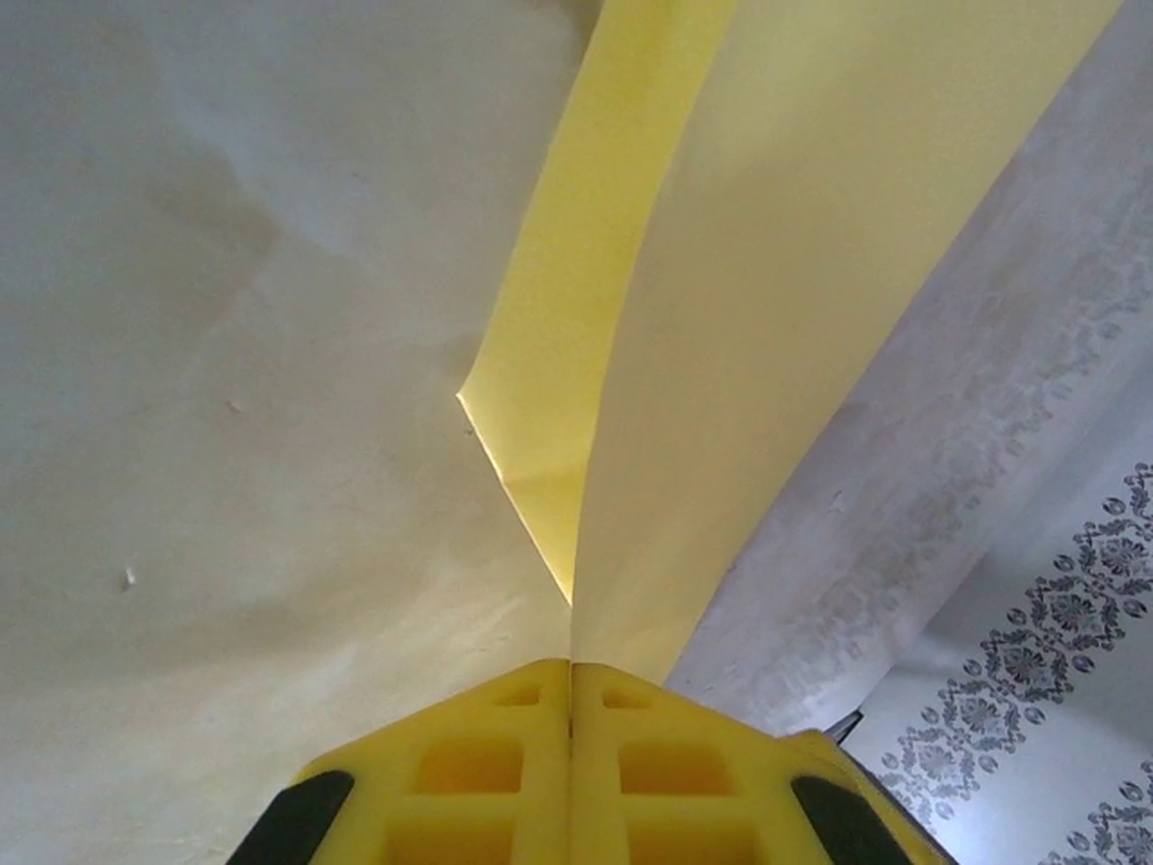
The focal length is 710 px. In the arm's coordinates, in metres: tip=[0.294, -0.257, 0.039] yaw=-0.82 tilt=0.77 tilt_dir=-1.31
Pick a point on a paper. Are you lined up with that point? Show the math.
Paper: at (793, 271)
Where the gripper would land if lowered vertically: (468, 581)
Gap right in the image ≈ 0.064 m
Gap up in the image ≈ 0.029 m
Image right, in the arm's axes = (cos(yaw), sin(yaw)) = (cos(-0.82), sin(-0.82)) = (0.682, -0.731)
Image up, in the arm's axes = (-sin(yaw), cos(yaw)) = (0.731, 0.682)
Move = gap right * image right + gap up * image up = 0.064 * (0.682, -0.731) + 0.029 * (0.731, 0.682) = (0.065, -0.027) m
Target = tip + move = (0.294, -0.257) + (0.065, -0.027) = (0.359, -0.284) m
Distance to move = sqrt(0.065^2 + (-0.027)^2) = 0.070 m
Lined up (within 0.02 m)? 0.070 >= 0.02, so no
